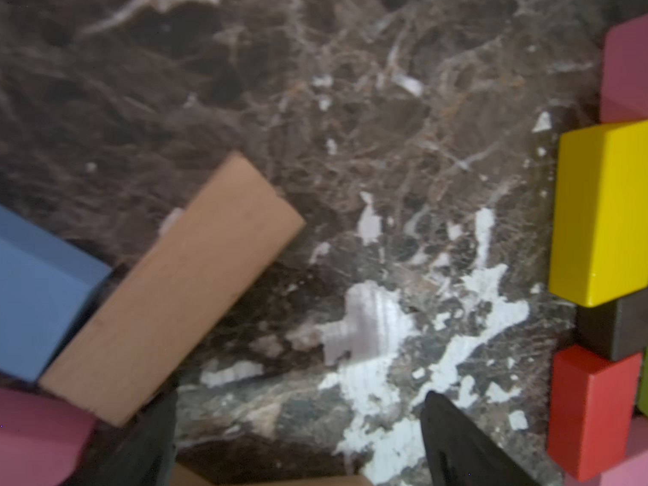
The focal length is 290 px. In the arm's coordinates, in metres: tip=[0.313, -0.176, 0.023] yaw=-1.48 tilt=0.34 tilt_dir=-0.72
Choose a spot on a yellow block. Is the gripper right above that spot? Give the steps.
Yellow block: at (614, 158)
Going straight down, the gripper lands at: (293, 389)
Gap right in the image ≈ 0.101 m
Gap up in the image ≈ 0.074 m
Image right, in the arm's axes = (cos(yaw), sin(yaw)) = (cos(-1.48), sin(-1.48)) = (0.091, -0.996)
Image up, in the arm's axes = (-sin(yaw), cos(yaw)) = (0.996, 0.091)
Move = gap right · image right + gap up · image up = 0.101 · (0.091, -0.996) + 0.074 · (0.996, 0.091) = (0.083, -0.094) m
Target = tip + move = (0.313, -0.176) + (0.083, -0.094) = (0.396, -0.270) m
Length of the move = √(0.083² + (-0.094)²) = 0.125 m
Lined up (within 0.02 m)? 0.125 ≥ 0.02, so no
